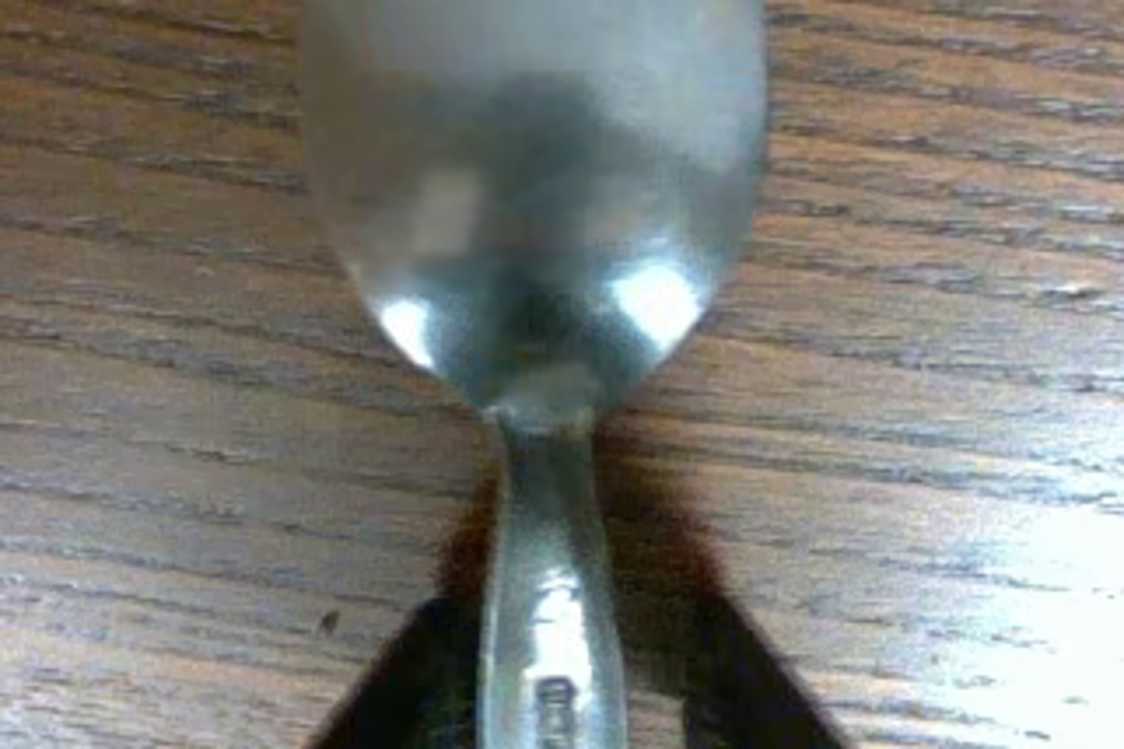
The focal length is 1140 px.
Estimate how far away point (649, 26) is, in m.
0.072
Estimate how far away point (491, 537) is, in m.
0.093
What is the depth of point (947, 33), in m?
0.077
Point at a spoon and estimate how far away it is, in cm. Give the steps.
Pixel: (533, 12)
Opposite edges: (348, 266), (726, 266)
Size in the image = 726 − 348 = 378 px
True size ≈ 2.6 cm
Depth = focal length × true size ÷ size in the image = 1140 × 2.6 ÷ 378 = 7.8 cm
